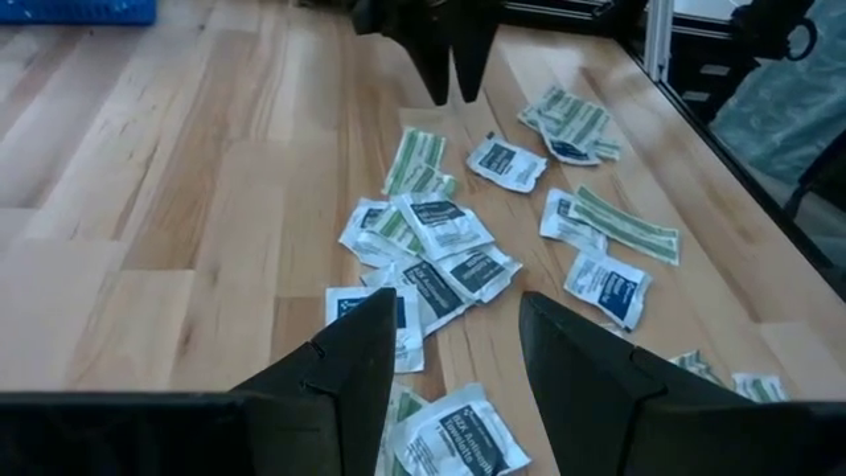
> The blue label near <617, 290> stays put; if you carried the white pad packet near <451, 440> there, would you move it right or left across the image?
right
> Which way, left or right, should the blue label be dragged across the image to reach the pale green-striped strip packet near <421, 144>?
left
> In which vertical direction within the image would the gripper move away from the pale green-striped strip packet near <421, 144>?
down
> Ignoring left and right, is the blue label up or down from the pale green-striped strip packet near <421, 144> in the picture?
down
> Toward the white pad packet near <451, 440>: does the pale green-striped strip packet near <421, 144> go closer to the camera or farther from the camera?
closer
